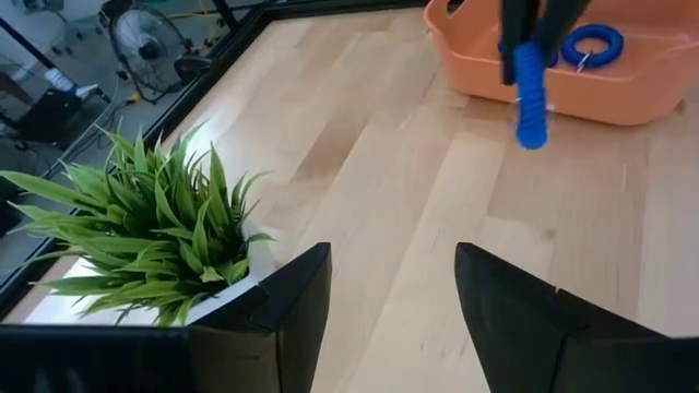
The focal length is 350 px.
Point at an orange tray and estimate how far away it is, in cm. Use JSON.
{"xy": [625, 93], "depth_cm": 24.0}
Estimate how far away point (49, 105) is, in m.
2.359
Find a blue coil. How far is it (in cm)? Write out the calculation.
Position in the image: (532, 131)
Edges: (529, 43), (532, 148)
Size in pixels = sqrt((532 - 529)**2 + (148 - 43)**2) = 105 px
True size ~ 4.6 cm
Distance from the camera = focal length * true size / size in pixels = 350 * 4.6 / 105 = 15.3 cm
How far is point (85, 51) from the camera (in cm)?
315.2
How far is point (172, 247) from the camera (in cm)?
18.6
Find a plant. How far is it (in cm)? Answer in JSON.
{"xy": [158, 238], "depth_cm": 18.8}
